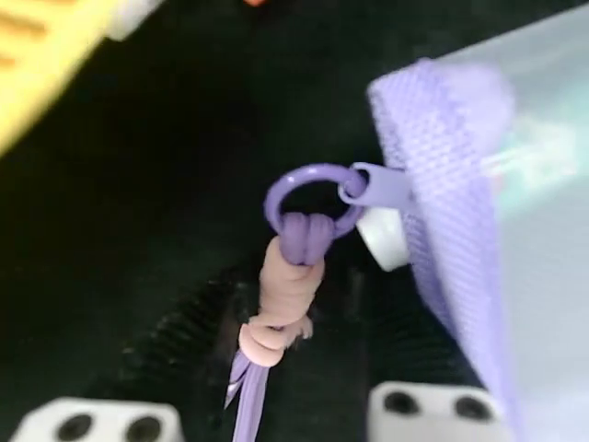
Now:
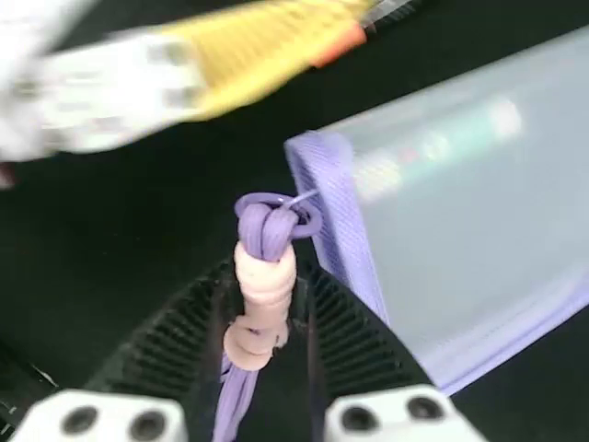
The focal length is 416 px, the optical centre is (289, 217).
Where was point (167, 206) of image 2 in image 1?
[56, 283]
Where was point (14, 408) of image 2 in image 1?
out of view
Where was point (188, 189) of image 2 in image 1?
[79, 255]
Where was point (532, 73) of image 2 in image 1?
out of view
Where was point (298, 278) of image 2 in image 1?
moved
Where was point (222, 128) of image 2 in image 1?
[105, 149]
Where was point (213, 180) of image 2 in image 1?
[117, 237]
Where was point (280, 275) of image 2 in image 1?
moved
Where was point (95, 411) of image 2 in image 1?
on the gripper
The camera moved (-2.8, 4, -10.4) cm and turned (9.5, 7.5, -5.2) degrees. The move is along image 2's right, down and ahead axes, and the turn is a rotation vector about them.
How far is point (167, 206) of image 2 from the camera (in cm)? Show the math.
Match in image 1: (56, 283)
Lens distortion: small
With the camera's turn undone = (56, 283) rotated by (-9.5, -7.5, 5.2) degrees = (-42, 339)
Disparity in x = -42 − 167 = -209 px
Pixels from centre = -42 − 289 = -331 px
Depth = (focal length × move right − pixels from centre × move ahead) / disparity = (416 × (-2.8) − (-331) × (-10.4)) / (-209) = (-1164.8 − 3442.4) / (-209) = -4607.2 / (-209) = 22.0 cm
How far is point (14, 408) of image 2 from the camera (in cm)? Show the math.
Match in image 1: out of view, so can't triangulate
Estimated depth ≈ 24.6 cm
